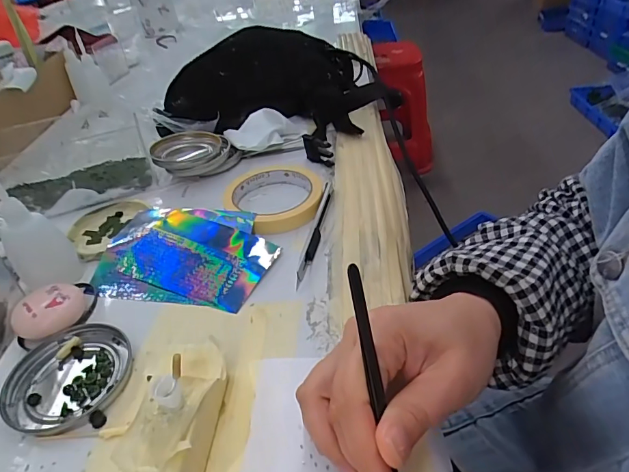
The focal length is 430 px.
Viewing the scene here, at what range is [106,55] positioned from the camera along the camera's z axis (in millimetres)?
817

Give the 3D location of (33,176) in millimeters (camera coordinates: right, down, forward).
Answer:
(-354, -75, 537)

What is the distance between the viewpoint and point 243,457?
237 mm

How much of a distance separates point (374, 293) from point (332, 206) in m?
0.12

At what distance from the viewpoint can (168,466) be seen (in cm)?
20.5

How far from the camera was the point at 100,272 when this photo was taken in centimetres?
36.8

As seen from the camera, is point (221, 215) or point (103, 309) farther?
point (221, 215)

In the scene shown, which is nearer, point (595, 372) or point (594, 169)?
point (595, 372)

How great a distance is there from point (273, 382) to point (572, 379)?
0.19m

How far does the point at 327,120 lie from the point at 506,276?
34.5 centimetres

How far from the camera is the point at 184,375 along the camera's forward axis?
0.800 feet

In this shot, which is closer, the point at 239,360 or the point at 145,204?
the point at 239,360

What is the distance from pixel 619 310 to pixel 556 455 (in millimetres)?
128

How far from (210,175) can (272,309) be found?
0.739ft

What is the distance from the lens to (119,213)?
0.44 meters

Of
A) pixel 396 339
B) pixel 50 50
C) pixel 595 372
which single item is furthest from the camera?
pixel 50 50

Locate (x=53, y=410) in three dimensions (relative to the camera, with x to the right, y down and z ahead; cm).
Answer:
(-16.5, 11.1, 27.0)

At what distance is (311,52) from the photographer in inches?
23.06

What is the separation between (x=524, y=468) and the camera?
1.119 ft

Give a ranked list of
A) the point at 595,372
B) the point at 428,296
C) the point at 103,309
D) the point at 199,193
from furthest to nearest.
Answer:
the point at 199,193, the point at 103,309, the point at 428,296, the point at 595,372

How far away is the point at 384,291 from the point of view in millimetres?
323

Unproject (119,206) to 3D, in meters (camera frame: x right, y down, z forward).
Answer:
(-0.201, -0.030, 0.441)

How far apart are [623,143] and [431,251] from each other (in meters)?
1.08
